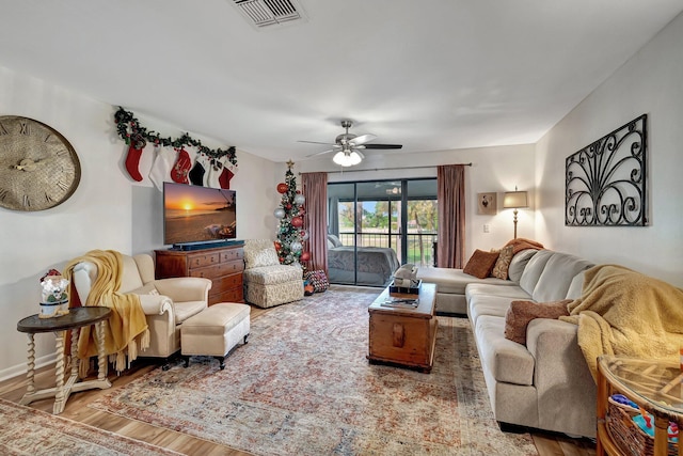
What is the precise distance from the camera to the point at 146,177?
12.2ft

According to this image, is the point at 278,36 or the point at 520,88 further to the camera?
the point at 520,88

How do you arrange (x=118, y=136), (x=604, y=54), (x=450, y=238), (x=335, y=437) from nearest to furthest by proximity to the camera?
(x=335, y=437) < (x=604, y=54) < (x=118, y=136) < (x=450, y=238)

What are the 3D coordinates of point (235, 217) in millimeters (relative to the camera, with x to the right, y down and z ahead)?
(-1750, -176, 4898)

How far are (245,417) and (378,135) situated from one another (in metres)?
3.73

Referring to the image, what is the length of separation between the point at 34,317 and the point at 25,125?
167 cm

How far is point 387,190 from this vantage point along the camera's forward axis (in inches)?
226

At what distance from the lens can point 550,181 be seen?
13.6 ft

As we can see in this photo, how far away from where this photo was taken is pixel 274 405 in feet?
6.98

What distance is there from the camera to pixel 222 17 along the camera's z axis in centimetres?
183

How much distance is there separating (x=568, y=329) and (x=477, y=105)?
2461 mm

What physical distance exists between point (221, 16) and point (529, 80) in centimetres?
258

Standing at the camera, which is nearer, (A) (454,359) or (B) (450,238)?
(A) (454,359)

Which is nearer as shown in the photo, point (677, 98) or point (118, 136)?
point (677, 98)

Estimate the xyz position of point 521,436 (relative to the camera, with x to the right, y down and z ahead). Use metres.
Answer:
(1.10, 1.27, 1.81)

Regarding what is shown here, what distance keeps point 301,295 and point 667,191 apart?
4322 millimetres

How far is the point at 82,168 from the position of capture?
3.01 metres

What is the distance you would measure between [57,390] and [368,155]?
16.5 ft

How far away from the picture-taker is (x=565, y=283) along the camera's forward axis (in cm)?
256

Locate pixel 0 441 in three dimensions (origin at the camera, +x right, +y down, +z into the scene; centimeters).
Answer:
(-202, 127, 176)

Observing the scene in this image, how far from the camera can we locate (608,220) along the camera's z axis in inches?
102

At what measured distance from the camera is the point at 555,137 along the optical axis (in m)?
3.92

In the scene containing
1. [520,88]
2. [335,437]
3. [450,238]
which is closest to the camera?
[335,437]
